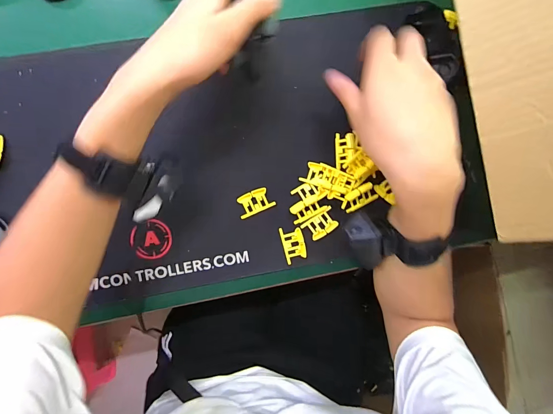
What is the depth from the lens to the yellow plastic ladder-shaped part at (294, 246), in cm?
36.0
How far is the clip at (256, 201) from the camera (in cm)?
35.5
